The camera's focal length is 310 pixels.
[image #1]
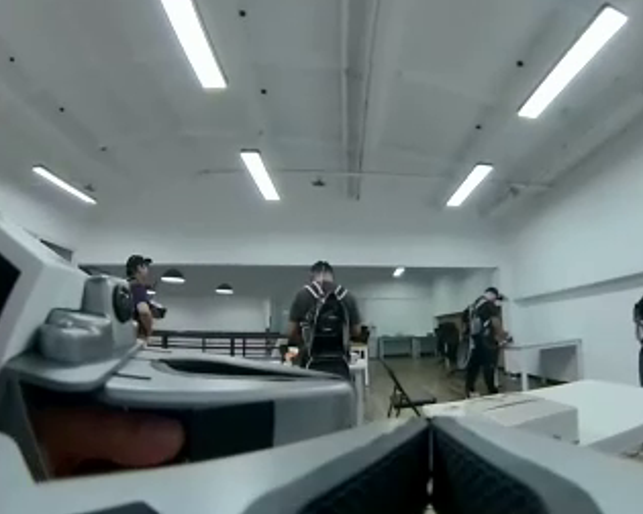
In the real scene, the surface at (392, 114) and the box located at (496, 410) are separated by 3.34 m, point to point.
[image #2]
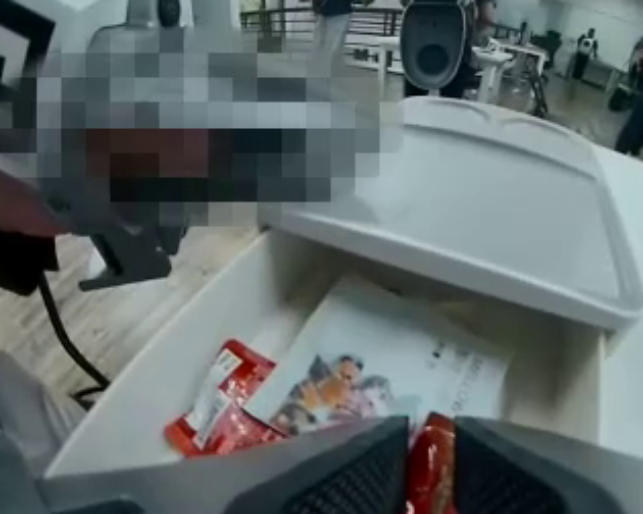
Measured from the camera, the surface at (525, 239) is 0.12 m away.
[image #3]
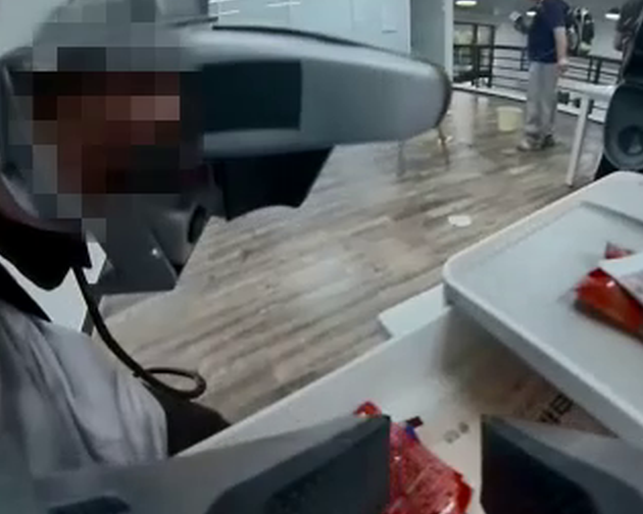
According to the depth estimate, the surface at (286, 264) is 1.61 m from the camera.
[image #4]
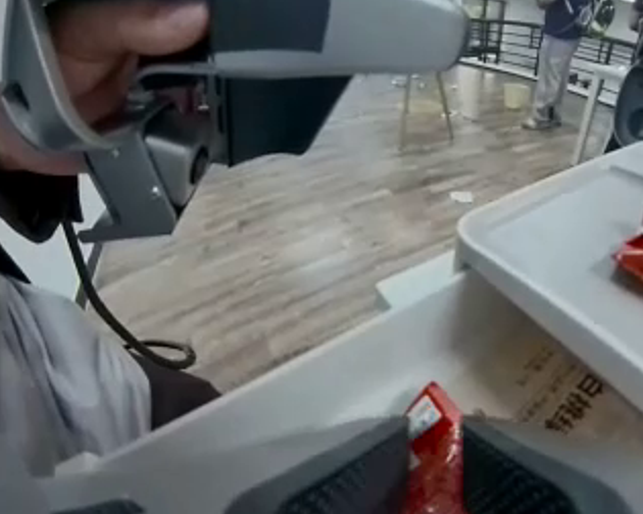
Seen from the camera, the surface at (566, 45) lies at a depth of 1.59 m.
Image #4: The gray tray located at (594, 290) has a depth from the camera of 0.08 m.
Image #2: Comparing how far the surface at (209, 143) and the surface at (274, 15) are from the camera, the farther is the surface at (274, 15).
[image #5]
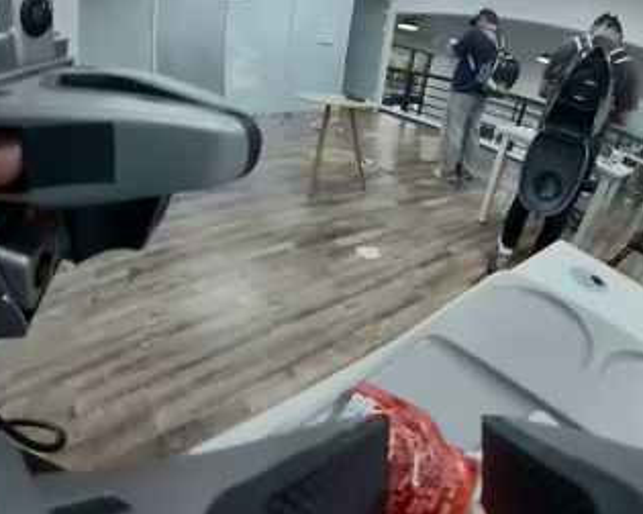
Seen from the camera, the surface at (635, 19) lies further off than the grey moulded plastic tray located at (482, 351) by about 1.56 m.
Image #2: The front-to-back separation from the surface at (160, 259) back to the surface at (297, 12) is 4.16 m.
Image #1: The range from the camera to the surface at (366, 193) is 5.08 m.
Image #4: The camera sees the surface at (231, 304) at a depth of 1.30 m.
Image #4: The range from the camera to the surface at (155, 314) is 1.36 m.
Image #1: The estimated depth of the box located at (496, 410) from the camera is 0.60 m.
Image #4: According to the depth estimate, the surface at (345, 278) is 1.28 m from the camera.
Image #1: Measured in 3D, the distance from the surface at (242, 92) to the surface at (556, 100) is 3.36 m.
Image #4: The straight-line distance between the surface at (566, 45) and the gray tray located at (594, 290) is 2.84 m.
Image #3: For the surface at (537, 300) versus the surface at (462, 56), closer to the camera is the surface at (537, 300).
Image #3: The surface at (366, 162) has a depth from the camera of 2.55 m.
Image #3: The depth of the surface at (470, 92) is 4.69 m.
